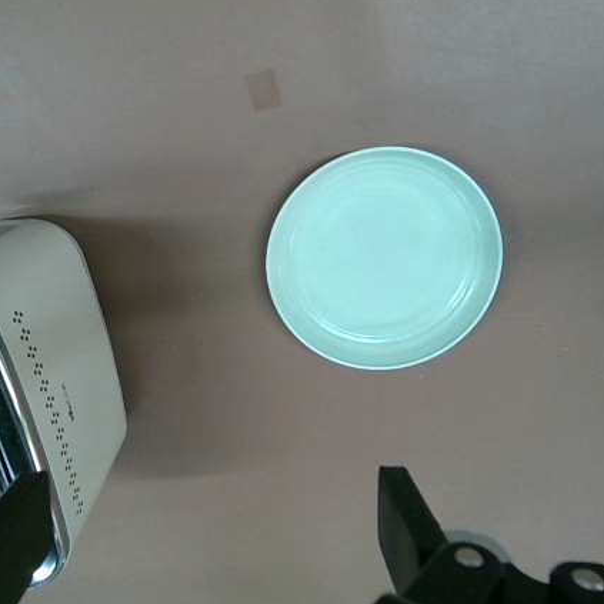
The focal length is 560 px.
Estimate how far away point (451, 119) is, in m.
0.45
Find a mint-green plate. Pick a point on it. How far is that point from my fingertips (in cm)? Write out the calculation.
Where the fingertips would meet: at (218, 480), depth: about 16.4 cm
Mint-green plate: at (386, 240), depth: about 48.2 cm
Forward = object depth - fingertip depth = 48.2 - 16.4 = 31.8 cm
Right of the fingertips: about 12.6 cm
Down from the fingertips: about -8.9 cm
Total distance = sqrt(forward^2 + right^2 + down^2) = sqrt(31.8^2 + 12.6^2 + (-8.9)^2) = 35.3 cm
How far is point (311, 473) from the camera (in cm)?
57.1
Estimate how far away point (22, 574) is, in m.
0.13
